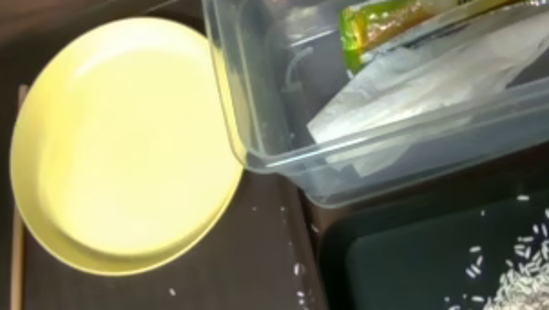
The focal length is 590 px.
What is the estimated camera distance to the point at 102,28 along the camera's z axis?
1.502 ft

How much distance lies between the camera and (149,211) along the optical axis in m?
0.421

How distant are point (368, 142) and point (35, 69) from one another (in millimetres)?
312

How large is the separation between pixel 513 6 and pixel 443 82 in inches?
2.47

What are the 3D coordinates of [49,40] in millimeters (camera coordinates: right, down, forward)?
(-177, -89, 485)

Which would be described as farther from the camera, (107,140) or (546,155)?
(107,140)

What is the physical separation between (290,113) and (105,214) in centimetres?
15.6

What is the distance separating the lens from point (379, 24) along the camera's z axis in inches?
15.02

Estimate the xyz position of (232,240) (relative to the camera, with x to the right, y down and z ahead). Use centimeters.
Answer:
(-2.8, 5.8, 39.8)

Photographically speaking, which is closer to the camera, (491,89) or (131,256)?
(491,89)

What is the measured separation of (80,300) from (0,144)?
0.146 m

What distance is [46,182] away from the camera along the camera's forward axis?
45.2 centimetres

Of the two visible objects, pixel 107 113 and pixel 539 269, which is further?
pixel 107 113

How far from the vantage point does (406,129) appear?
0.279 meters

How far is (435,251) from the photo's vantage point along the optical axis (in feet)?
1.178

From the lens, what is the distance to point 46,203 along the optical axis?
0.446 metres

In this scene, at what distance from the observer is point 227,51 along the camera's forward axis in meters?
0.309
